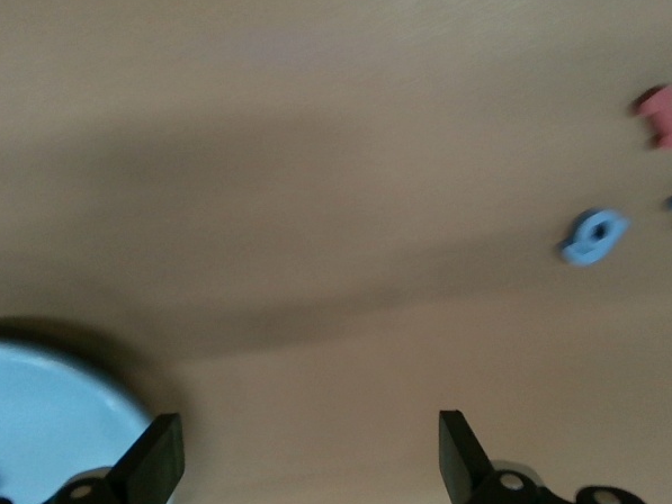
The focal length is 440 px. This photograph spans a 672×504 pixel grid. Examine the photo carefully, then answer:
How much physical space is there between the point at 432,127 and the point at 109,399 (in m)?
0.246

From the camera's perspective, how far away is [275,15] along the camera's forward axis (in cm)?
20.4

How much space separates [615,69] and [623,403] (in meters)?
0.225

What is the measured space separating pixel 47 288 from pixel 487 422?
0.294 m

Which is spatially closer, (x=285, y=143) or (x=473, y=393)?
(x=285, y=143)

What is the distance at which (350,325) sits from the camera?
26.7 centimetres

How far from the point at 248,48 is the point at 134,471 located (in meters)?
0.182

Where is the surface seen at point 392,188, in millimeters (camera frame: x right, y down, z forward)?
(31, -34, 237)

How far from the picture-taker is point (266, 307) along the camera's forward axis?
26.0 centimetres

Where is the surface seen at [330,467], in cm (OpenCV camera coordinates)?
(-0.4, 15.5, 30.9)

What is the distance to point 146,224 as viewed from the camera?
0.238 meters

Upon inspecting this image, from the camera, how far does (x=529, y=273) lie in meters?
0.261

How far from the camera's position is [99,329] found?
25.9 centimetres

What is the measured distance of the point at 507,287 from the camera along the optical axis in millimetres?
263

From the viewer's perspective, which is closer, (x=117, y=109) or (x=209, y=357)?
(x=117, y=109)

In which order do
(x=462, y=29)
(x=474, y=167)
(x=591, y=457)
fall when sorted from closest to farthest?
1. (x=462, y=29)
2. (x=474, y=167)
3. (x=591, y=457)

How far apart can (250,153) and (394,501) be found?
0.902 feet

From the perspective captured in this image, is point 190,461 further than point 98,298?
Yes

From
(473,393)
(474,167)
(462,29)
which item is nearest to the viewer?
(462,29)

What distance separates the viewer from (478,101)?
0.223 meters

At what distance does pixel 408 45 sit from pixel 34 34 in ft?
0.571

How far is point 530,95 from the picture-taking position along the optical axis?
0.731 feet

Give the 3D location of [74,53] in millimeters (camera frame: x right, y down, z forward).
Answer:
(-123, -93, 206)
